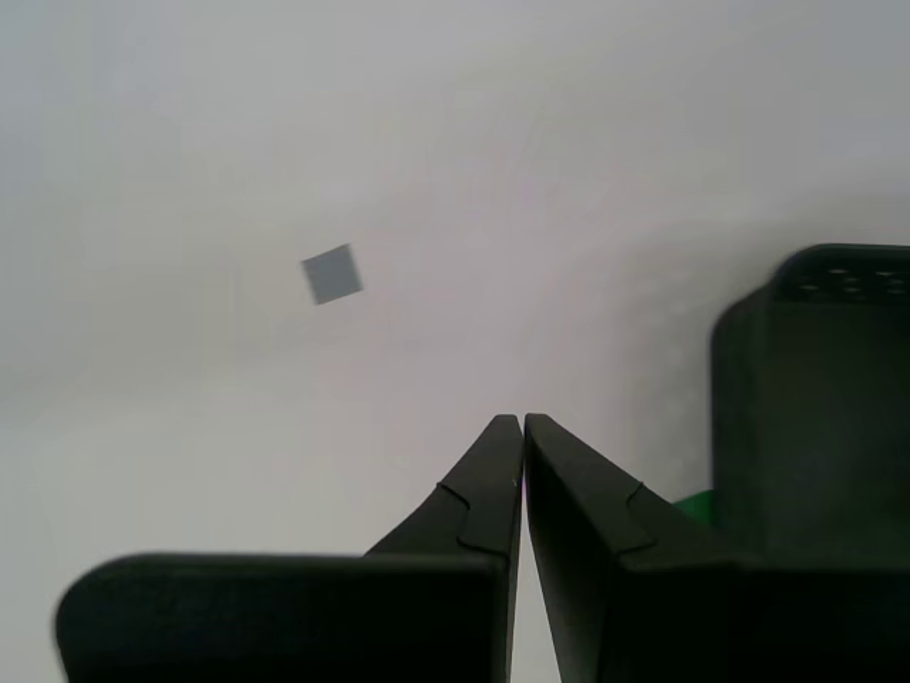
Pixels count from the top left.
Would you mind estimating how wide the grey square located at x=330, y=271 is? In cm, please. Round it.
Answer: Looks like 2 centimetres.
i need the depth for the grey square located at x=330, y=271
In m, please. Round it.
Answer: That's 0.26 metres.
